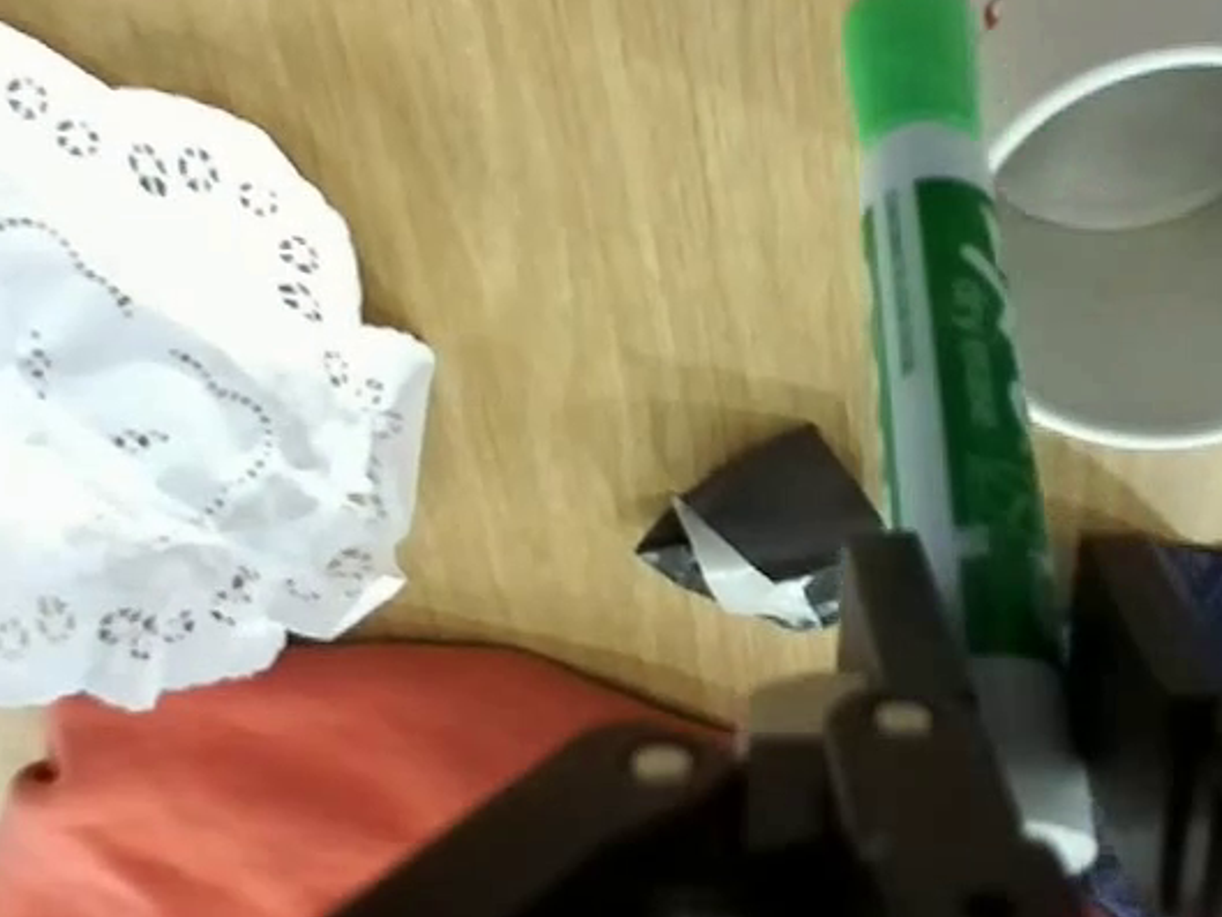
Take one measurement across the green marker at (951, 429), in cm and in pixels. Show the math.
True size ≈ 1.5 cm
Edges: (882, 440), (1024, 419)
Apparent size = √((1024 - 882)² + (440 - 419)²) = 144 px
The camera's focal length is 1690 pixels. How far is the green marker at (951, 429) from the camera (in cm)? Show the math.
Distance from the camera = focal length · true size / apparent size = 1690 · 1.5 / 144 = 17.6 cm
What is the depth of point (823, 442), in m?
0.46
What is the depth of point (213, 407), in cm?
46.5
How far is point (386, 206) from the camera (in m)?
0.44
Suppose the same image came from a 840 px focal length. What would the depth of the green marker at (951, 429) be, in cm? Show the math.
Distance from the camera = focal length · true size / apparent size = 840 · 1.5 / 144 = 8.8 cm
